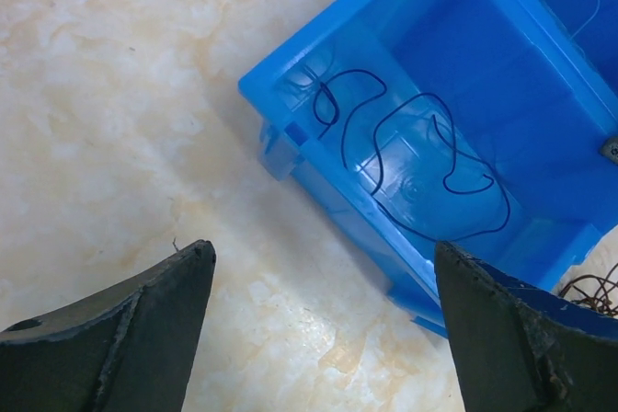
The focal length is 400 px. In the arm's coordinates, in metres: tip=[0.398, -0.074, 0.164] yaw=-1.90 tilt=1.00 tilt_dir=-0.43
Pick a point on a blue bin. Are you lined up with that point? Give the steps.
Blue bin: pixel (437, 67)
Going straight down, the gripper lands at: (292, 250)
Gap right in the picture: about 0.101 m
Gap up in the picture: about 0.133 m
Picture right, in the arm's axes = (cos(yaw), sin(yaw)) = (cos(-1.90), sin(-1.90)) = (-0.323, -0.946)
Picture up, in the arm's axes = (-sin(yaw), cos(yaw)) = (0.946, -0.323)
Move = gap right * picture right + gap up * picture up = 0.101 * (-0.323, -0.946) + 0.133 * (0.946, -0.323) = (0.093, -0.139) m
Target = tip + move = (0.398, -0.074) + (0.093, -0.139) = (0.491, -0.213) m
Distance to move = sqrt(0.093^2 + (-0.139)^2) = 0.167 m
Lined up (within 0.02 m)? 0.167 >= 0.02, so no
